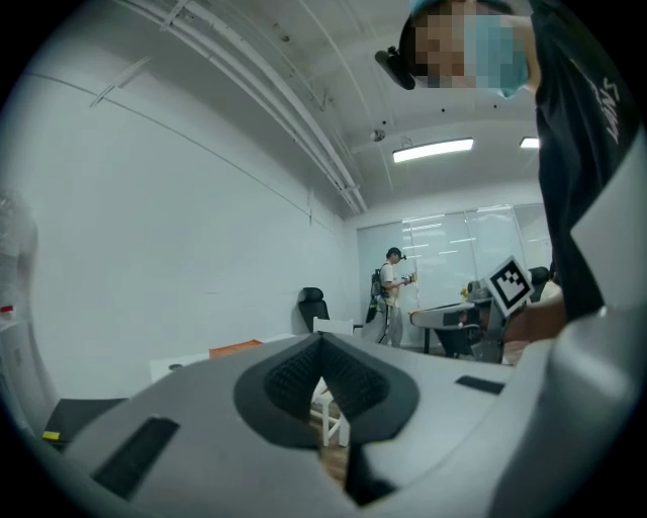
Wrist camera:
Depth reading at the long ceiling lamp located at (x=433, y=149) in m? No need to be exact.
1.5 m
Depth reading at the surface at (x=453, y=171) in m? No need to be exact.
2.4 m
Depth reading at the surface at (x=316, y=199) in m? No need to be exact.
2.4 m
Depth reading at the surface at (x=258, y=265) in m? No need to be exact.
1.3 m
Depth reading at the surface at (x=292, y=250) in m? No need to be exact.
1.7 m
